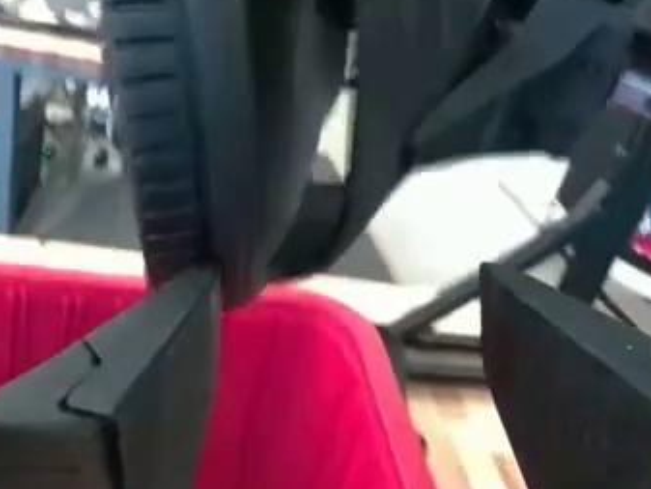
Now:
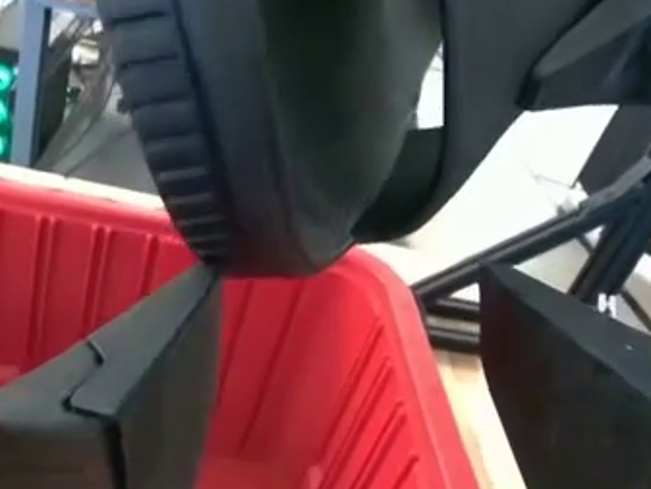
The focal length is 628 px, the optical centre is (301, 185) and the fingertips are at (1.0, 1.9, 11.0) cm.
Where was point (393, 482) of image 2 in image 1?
out of view
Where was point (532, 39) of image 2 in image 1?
[416, 105]
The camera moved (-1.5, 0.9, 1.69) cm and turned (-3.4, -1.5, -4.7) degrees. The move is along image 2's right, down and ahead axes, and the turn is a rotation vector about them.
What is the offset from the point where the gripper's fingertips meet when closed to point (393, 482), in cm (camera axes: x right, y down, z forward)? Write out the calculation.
In image 1: out of view, so can't triangulate
Depth by eye ≈ 31.5 cm
Right of the camera = (x - centre x) × depth / focal length = (393 - 301) × 31.5 / 628 = 4.6 cm
Down from the camera = (y - centre y) × depth / focal length = (482 - 185) × 31.5 / 628 = 14.9 cm
Offset = (right, down, depth) - fingertips = (4.6, 14.9, 31.5) - (1.0, 1.9, 11.0) = (3.6, 13.0, 20.5) cm
Between the fingers? no
